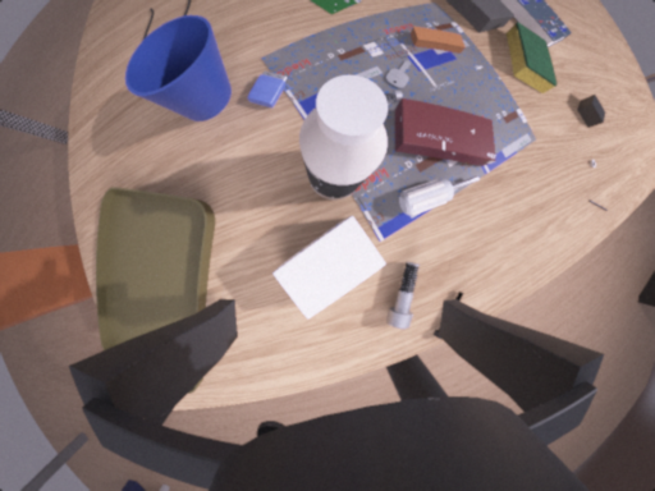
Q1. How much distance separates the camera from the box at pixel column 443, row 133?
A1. 20.8cm

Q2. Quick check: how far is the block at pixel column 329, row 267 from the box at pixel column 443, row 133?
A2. 16.5cm

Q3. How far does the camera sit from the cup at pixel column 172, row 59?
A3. 17.3cm

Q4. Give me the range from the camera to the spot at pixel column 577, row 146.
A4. 24.1cm

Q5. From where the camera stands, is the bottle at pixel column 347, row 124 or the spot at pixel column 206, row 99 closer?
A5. the bottle at pixel column 347, row 124

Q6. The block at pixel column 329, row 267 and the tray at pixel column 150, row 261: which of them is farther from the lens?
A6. the tray

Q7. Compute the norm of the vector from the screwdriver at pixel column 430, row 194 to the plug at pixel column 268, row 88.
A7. 19.1cm

